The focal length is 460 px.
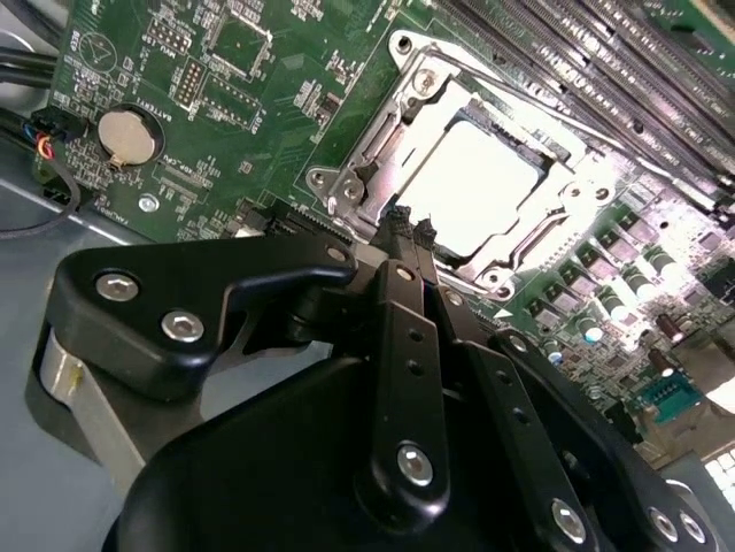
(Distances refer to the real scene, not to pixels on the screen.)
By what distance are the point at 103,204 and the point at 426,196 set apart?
0.129 m

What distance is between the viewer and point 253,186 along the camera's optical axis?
0.582 ft

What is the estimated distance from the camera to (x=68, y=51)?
153 mm

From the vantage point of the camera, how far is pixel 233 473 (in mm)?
58

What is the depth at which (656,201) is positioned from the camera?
0.176 metres

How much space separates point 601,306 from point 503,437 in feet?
0.501

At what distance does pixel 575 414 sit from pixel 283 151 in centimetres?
12.9

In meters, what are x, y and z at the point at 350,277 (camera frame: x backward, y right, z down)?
(-0.113, -0.004, 0.001)

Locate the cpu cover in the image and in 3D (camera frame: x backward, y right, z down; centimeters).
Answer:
(378, 125), at (-15.9, 0.4, -5.1)

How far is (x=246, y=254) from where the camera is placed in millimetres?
97

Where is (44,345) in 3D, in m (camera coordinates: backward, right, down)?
(-0.075, -0.053, 0.012)

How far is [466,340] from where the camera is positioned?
10.5cm

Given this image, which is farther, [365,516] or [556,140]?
[556,140]

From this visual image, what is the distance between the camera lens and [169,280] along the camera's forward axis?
0.080 meters

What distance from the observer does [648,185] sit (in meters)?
0.172

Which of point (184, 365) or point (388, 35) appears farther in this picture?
point (388, 35)

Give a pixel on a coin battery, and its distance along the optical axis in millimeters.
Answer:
(129, 132), 161 millimeters

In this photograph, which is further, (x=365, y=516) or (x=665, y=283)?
(x=665, y=283)

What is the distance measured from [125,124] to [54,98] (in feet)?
0.094
